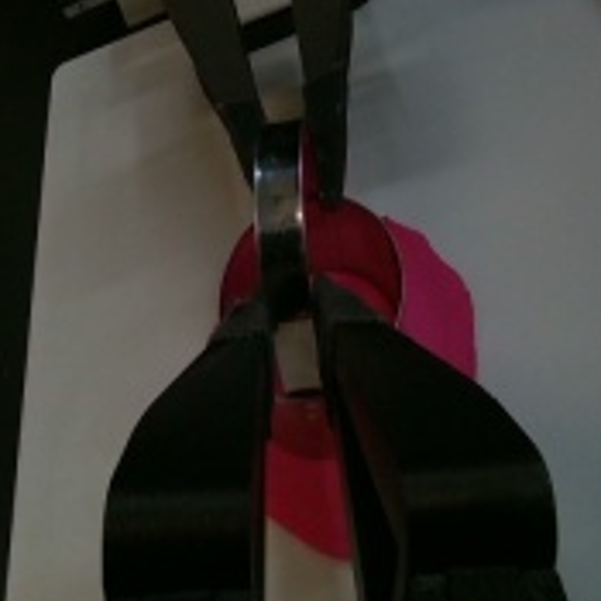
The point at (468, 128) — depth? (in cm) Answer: 24.9 centimeters.
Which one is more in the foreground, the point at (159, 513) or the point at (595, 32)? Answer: The point at (159, 513).
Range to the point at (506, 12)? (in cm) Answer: 27.4 centimeters.
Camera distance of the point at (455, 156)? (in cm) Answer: 24.4 centimeters.
